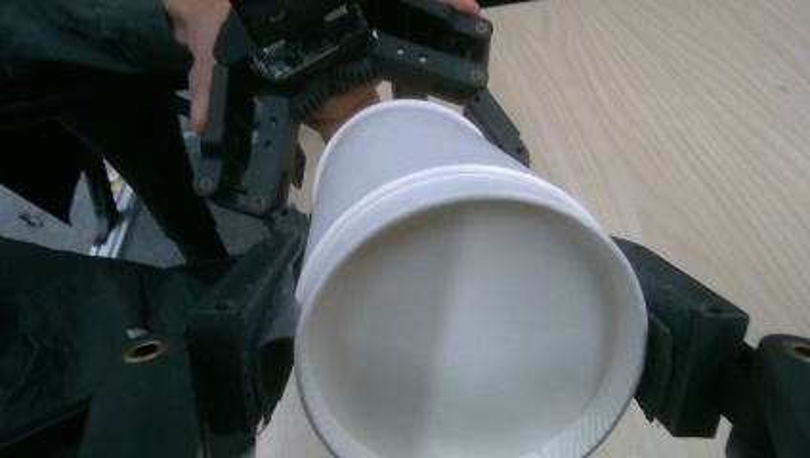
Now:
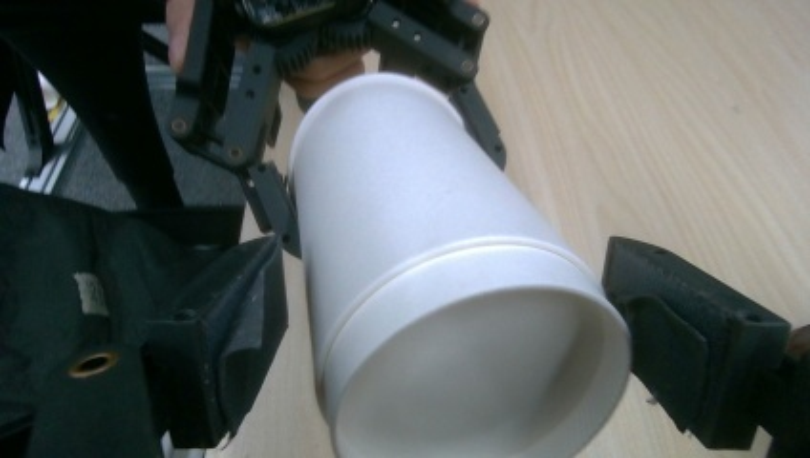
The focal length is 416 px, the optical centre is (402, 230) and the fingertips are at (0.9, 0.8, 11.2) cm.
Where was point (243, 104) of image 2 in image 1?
[263, 154]
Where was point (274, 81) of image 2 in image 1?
[290, 128]
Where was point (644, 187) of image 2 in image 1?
[689, 183]
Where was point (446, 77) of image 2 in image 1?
[457, 90]
